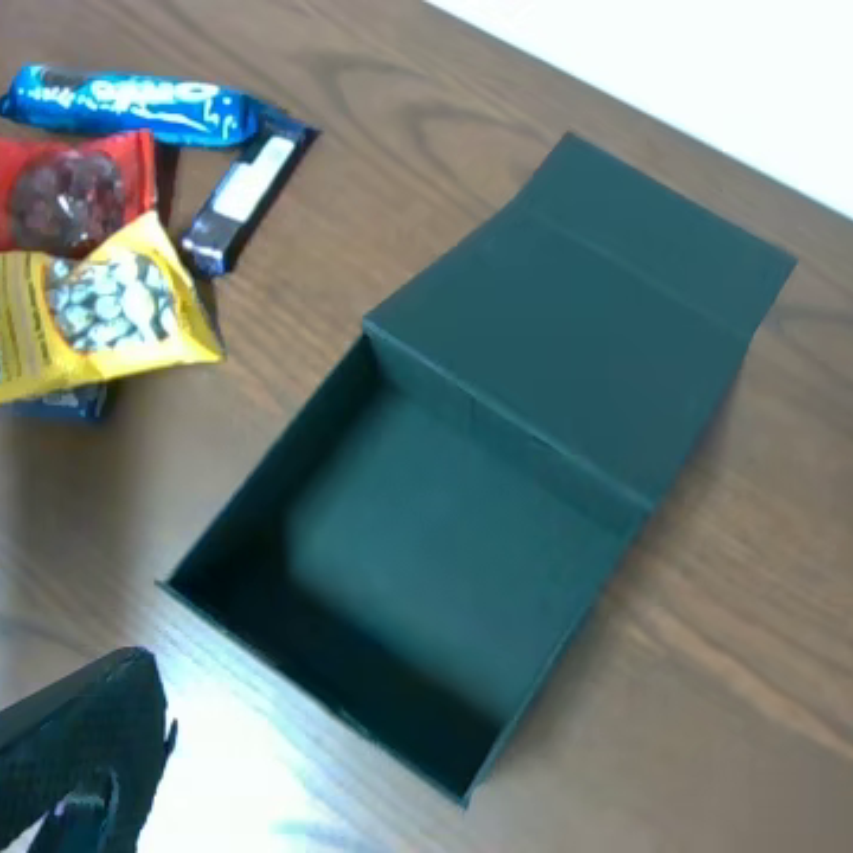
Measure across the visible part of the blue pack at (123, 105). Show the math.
Physical size ≈ 18.4 cm
Edge pixels: (4, 92), (263, 121)
Apparent size = sqrt((263 - 4)^2 + (121 - 92)^2) = 261 px
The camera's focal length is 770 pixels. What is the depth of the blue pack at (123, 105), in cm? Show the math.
Depth = focal length * physical size / apparent size = 770 * 18.4 / 261 = 54.3 cm
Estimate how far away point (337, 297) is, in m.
0.545
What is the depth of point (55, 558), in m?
0.484
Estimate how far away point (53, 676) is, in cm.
46.2
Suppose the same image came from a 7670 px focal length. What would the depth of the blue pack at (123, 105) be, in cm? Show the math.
Depth = focal length * physical size / apparent size = 7670 * 18.4 / 261 = 540.7 cm
